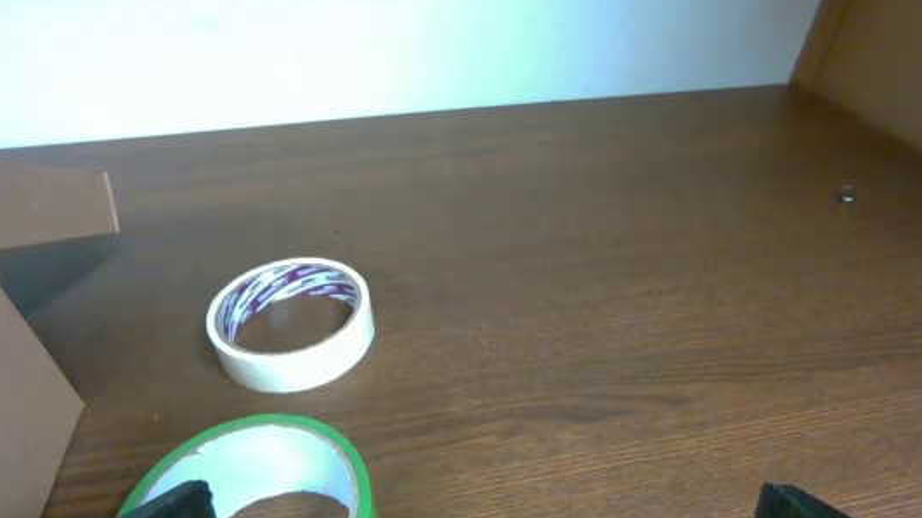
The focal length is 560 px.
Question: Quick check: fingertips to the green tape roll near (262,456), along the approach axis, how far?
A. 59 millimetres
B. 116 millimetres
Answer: B. 116 millimetres

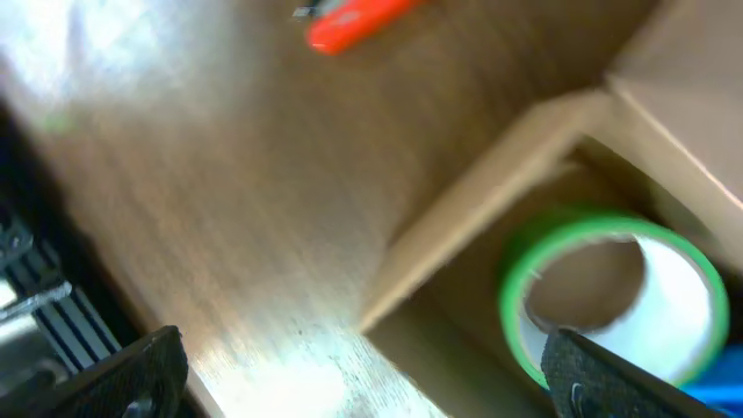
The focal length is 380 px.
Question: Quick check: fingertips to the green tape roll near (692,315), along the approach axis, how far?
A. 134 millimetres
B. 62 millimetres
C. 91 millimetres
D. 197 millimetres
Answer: B. 62 millimetres

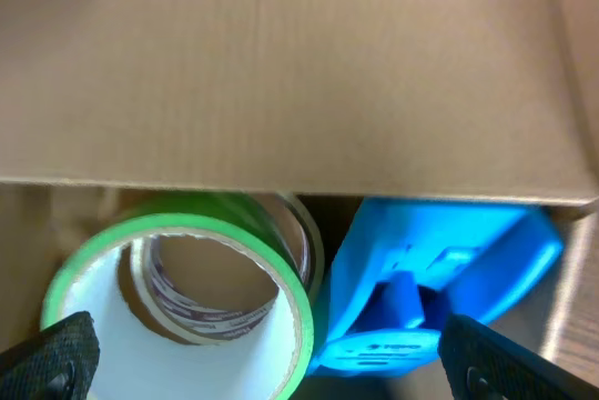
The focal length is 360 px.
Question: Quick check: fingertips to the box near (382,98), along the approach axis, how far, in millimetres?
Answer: 21 millimetres

